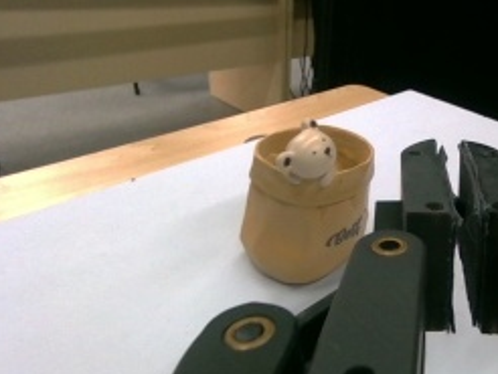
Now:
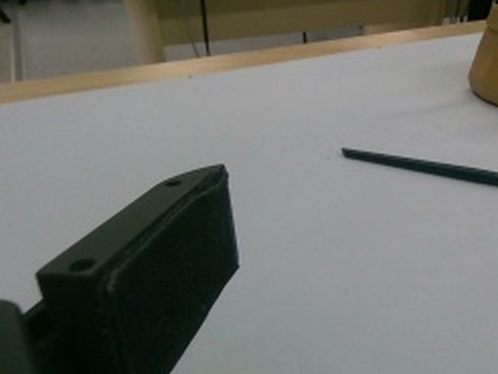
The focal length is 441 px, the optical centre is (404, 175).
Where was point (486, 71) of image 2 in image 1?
[258, 239]
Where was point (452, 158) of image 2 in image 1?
out of view
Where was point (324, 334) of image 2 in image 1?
out of view
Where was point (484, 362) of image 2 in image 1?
out of view
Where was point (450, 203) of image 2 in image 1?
out of view
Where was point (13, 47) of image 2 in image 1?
out of view
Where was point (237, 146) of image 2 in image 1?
out of view
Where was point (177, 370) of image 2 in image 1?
out of view
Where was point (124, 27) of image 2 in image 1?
out of view
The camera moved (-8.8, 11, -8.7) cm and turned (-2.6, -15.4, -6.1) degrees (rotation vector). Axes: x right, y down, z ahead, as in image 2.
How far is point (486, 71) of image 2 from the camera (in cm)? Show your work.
Match in image 1: (258, 239)
Lens distortion: small
Corrected for the turn = (258, 239) rotated by (2.6, 15.4, 6.1) degrees = (377, 207)
Parallax in y = 207 - 71 = 136 px
Pixels from centre = 207 - 175 = 32 px
Depth = (focal length * move down - pixels from centre * move ahead) / parallax = (441 * 11 - 32 * (-8.7)) / 136 = (4851 - (-278.4)) / 136 = 5129.4 / 136 = 37.7 cm
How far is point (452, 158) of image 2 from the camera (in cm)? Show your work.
Match in image 1: out of view, so can't triangulate
Depth: about 30.4 cm
